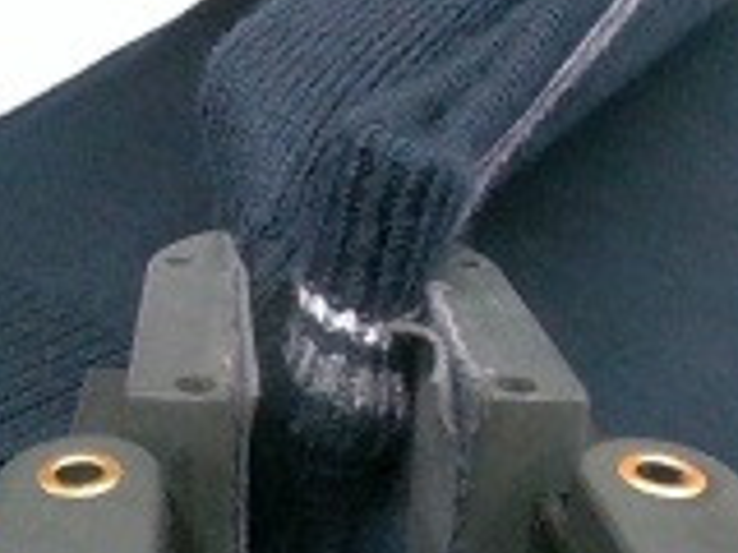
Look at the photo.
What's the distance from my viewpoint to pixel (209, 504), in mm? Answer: Depth: 78 mm.
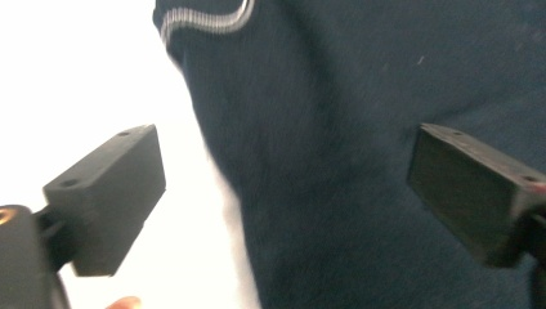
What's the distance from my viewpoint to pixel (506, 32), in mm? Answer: Depth: 208 mm.
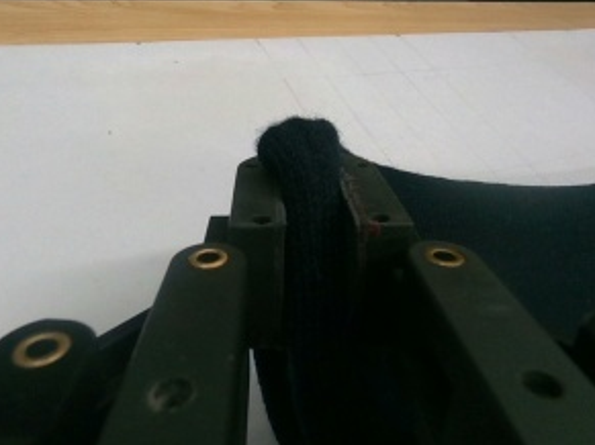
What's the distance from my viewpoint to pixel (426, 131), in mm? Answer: Depth: 274 mm.
